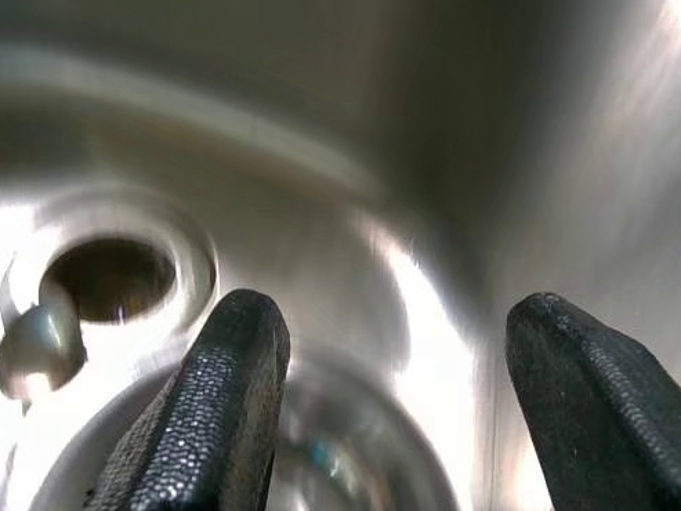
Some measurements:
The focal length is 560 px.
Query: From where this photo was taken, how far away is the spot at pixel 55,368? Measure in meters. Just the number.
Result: 0.25
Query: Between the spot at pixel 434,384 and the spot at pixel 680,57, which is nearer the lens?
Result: spot at pixel 680,57
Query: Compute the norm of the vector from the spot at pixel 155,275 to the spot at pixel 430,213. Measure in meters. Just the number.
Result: 0.15
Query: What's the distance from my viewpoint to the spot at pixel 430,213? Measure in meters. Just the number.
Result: 0.30
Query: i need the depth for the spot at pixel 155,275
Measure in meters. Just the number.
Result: 0.30
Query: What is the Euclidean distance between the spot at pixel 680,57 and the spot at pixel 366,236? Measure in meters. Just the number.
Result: 0.18
